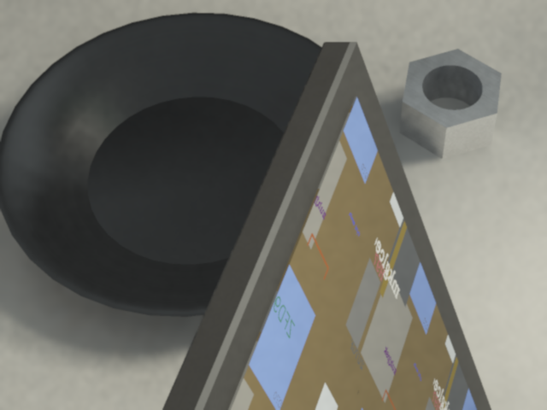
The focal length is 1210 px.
What is the direct line distance between the nut at x=455, y=84 and the surface at x=240, y=190, in inches?
=> Between the nut at x=455, y=84 and the surface at x=240, y=190, the distance is 4.1 inches.
camera-to-plate at x=149, y=155 minus camera-to-surface at x=247, y=374, in inches?
=> The offset in depth of the plate at x=149, y=155 relative to the surface at x=247, y=374 is 10.8 inches.
Is the nut at x=455, y=84 more than 9 inches from where the picture was taken? Yes or no?
=> Yes
camera to the surface at x=113, y=245 distance pls
Answer in inches.
=> As far as I can tell, the surface at x=113, y=245 is 18.6 inches from the camera.
